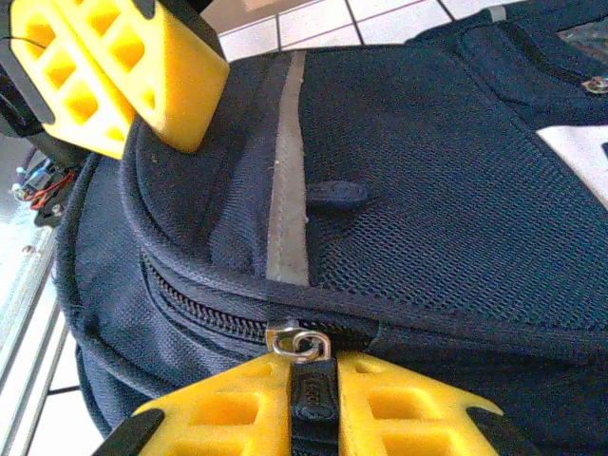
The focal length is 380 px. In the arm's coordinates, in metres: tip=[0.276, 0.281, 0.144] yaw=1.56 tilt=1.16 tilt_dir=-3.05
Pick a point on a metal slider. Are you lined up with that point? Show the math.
Metal slider: at (297, 342)
Going straight down, the gripper lands at: (312, 370)
Offset right in the picture ~ 0.000 m
Offset up in the picture ~ 0.002 m
Picture right, in the arm's axes = (cos(yaw), sin(yaw)) = (cos(1.56), sin(1.56)) = (0.011, 1.000)
Picture up, in the arm's axes = (-sin(yaw), cos(yaw)) = (-1.000, 0.011)
Move = offset right * picture right + offset up * picture up = 0.000 * (0.011, 1.000) + 0.002 * (-1.000, 0.011) = (-0.002, 0.000) m
Goal = tip + move = (0.276, 0.281) + (-0.002, 0.000) = (0.274, 0.281) m
Distance to move = sqrt((-0.002)**2 + 0.000**2) = 0.002 m
Lined up (within 0.02 m)? 0.002 < 0.02, so yes
